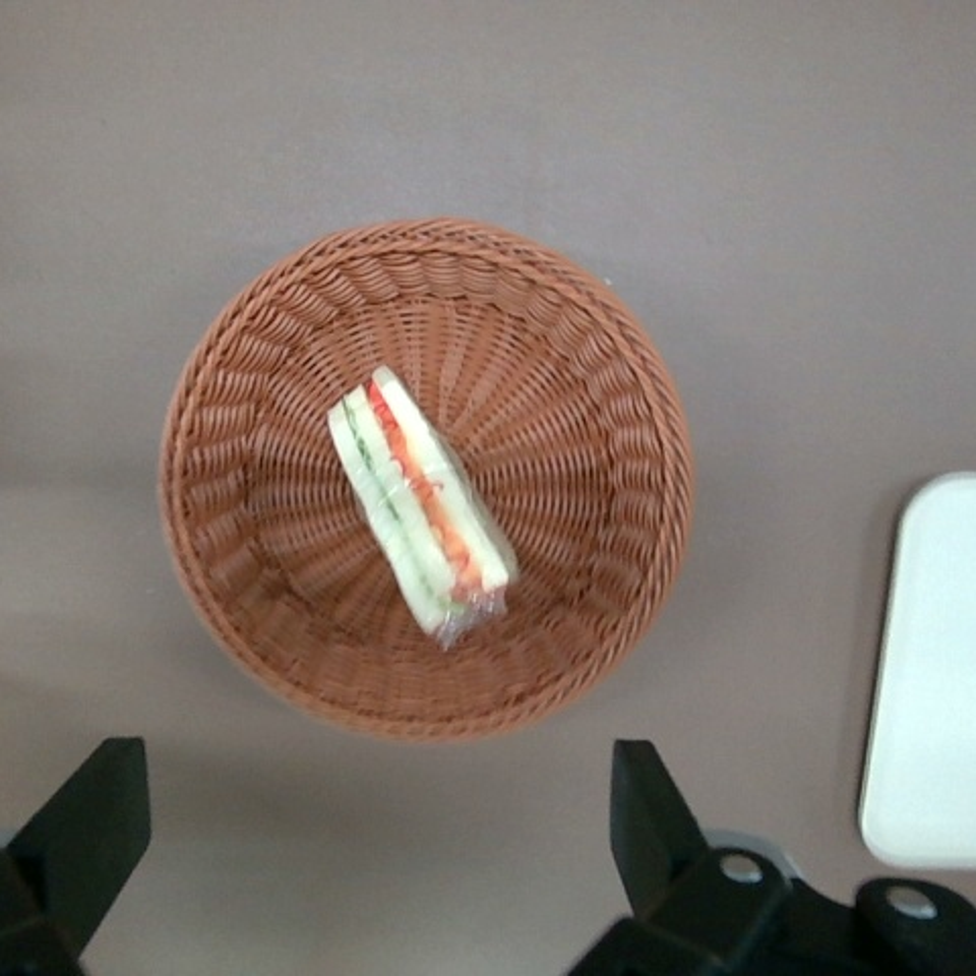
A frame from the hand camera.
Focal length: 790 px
- Which direction along each gripper axis, and how far, to get the fingertips on the round reddish-brown wicker basket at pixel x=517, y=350?
- 0.056 m right, 0.088 m up and 0.310 m forward to reach the round reddish-brown wicker basket.
